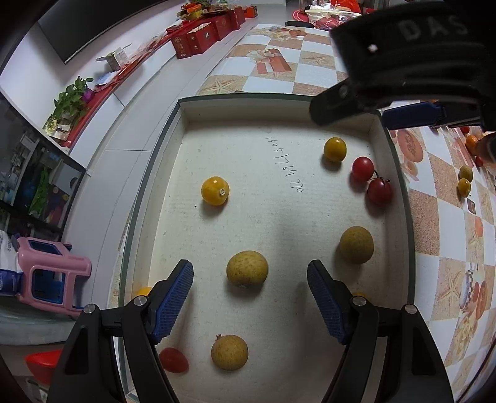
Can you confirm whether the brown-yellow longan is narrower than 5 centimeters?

Yes.

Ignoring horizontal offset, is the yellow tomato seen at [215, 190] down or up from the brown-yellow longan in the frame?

Up.

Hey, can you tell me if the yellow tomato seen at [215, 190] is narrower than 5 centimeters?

Yes.

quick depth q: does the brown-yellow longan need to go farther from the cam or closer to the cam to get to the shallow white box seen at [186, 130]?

Farther.

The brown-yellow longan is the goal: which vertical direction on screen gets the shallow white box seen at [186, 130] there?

Down.

